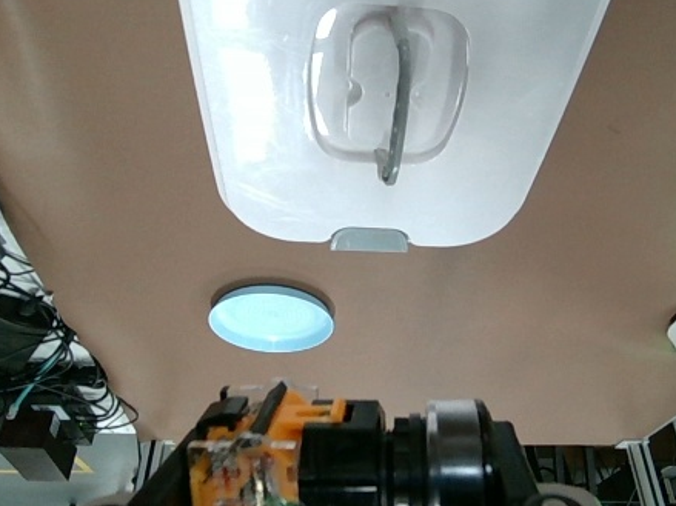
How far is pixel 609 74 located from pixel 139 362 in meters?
0.89

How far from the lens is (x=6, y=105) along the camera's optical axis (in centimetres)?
59.5

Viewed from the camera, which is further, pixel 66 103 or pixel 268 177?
pixel 66 103

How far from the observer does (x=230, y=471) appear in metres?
0.13

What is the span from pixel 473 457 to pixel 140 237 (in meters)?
0.70

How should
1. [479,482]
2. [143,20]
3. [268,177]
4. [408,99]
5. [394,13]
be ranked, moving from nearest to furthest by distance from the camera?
1. [479,482]
2. [394,13]
3. [408,99]
4. [268,177]
5. [143,20]

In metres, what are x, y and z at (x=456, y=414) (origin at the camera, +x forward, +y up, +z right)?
(0.135, -0.037, 0.027)

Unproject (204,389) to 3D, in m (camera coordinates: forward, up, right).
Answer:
(1.186, -0.264, -0.256)

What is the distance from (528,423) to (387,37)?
119.1cm

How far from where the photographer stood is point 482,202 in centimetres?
45.7

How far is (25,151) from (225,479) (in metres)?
0.62

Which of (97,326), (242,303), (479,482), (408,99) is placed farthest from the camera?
(97,326)

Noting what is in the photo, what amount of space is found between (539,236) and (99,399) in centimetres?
90.6

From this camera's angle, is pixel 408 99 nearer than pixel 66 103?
Yes

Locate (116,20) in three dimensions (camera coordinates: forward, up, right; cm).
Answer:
(51.2, 19.8, -18.7)

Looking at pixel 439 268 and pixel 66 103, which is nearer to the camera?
pixel 66 103

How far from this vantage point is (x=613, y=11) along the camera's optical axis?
1.578 ft

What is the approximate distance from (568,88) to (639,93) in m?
0.24

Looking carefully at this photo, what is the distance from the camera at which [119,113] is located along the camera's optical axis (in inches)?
23.61

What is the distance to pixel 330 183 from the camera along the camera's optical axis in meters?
0.45

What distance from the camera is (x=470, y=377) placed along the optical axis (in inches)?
44.06

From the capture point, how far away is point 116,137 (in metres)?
0.63

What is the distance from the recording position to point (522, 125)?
15.48 inches
